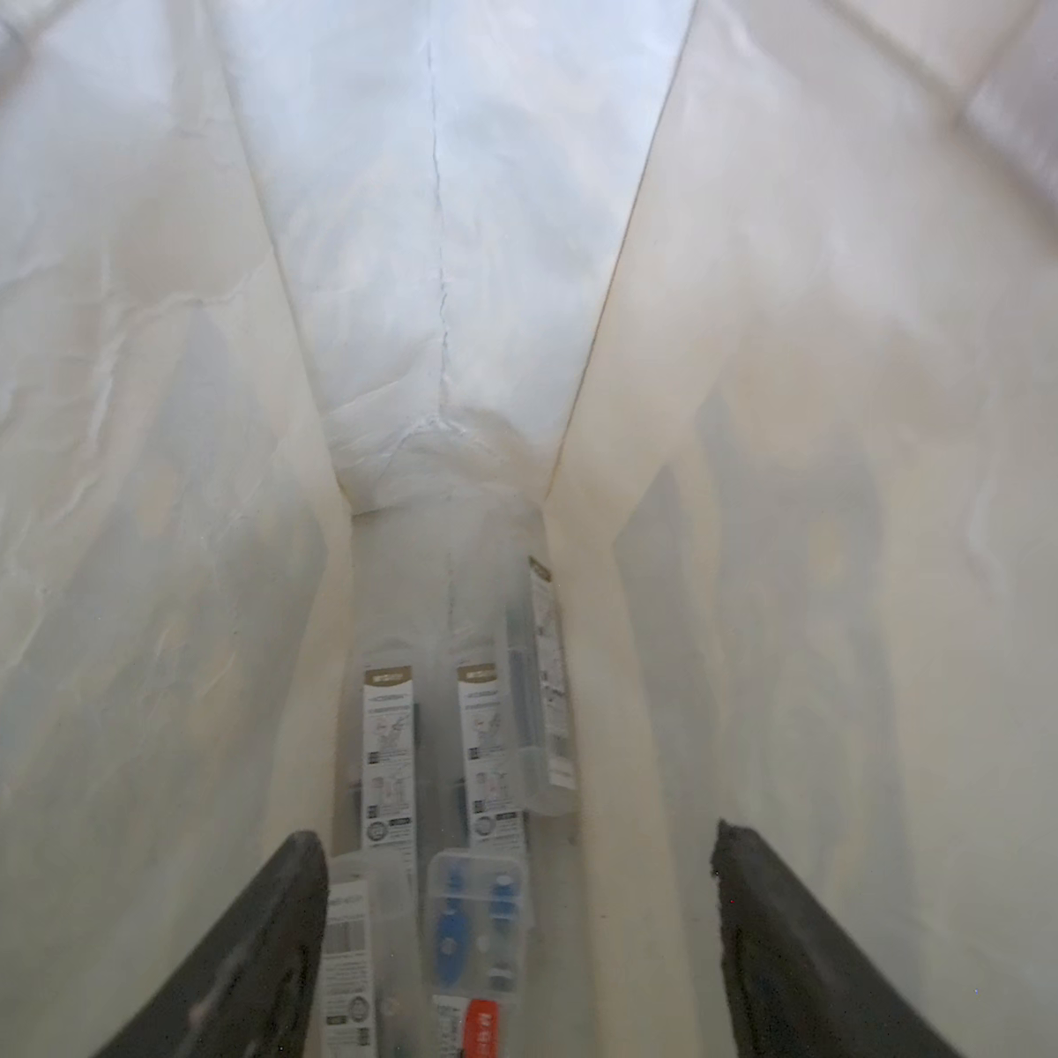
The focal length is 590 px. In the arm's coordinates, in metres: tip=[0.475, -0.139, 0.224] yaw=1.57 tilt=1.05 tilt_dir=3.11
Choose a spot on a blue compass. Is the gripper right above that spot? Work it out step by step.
Blue compass: at (475, 916)
Going straight down, the gripper lands at: (493, 914)
Gap right in the image ≈ -0.008 m
Gap up in the image ≈ -0.001 m
Image right, in the arm's axes = (cos(yaw), sin(yaw)) = (cos(1.57), sin(1.57)) = (0.001, 1.000)
Image up, in the arm's axes = (-sin(yaw), cos(yaw)) = (-1.000, 0.001)
Move = gap right * image right + gap up * image up = -0.008 * (0.001, 1.000) + (-0.001) * (-1.000, 0.001) = (0.001, -0.008) m
Target = tip + move = (0.475, -0.139) + (0.001, -0.008) = (0.476, -0.147) m
Distance to move = sqrt(0.001^2 + (-0.008)^2) = 0.008 m
Lined up (within 0.02 m)? 0.008 < 0.02, so yes
